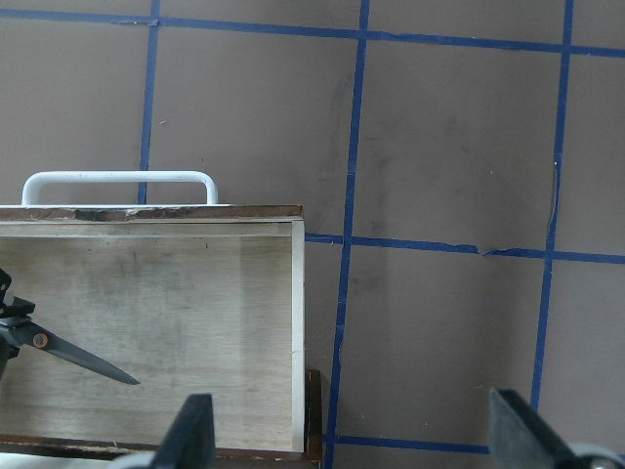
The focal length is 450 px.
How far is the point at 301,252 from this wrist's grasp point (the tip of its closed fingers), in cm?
22.2

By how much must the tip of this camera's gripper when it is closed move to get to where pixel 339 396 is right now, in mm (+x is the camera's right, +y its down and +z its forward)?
(18, 131, 375)

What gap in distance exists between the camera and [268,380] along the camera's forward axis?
1.348 feet

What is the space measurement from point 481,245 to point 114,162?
1.438 ft

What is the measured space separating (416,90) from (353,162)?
11.0 cm

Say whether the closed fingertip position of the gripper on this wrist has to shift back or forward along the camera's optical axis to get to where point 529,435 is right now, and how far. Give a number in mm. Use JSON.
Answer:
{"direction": "back", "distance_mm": 43}

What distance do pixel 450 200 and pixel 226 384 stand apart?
0.317 m

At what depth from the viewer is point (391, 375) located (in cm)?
53.4

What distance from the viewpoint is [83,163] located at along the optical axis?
0.529 meters

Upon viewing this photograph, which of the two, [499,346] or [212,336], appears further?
[499,346]

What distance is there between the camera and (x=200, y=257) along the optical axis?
0.420 meters

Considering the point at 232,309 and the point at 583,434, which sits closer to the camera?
the point at 232,309

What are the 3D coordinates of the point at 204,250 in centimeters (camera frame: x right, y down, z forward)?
(-10.1, 1.3, 42.1)

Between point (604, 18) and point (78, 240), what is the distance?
613mm

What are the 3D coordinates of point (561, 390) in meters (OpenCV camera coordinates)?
(0.291, 0.181, 0.533)

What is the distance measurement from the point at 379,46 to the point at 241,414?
41.9 centimetres

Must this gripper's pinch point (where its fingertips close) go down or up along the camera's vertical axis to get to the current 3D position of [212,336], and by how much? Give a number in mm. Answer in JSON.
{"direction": "down", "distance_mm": 34}

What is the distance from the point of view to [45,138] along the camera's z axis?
52.8 cm

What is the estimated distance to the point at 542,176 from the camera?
1.715ft

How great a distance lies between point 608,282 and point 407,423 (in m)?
0.287

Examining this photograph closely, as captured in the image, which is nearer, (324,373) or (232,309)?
(232,309)

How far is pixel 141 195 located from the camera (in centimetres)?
52.9

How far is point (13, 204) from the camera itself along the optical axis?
533 mm

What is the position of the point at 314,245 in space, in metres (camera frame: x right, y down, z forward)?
(0.001, 0.011, 0.529)

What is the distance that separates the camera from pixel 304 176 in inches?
20.71
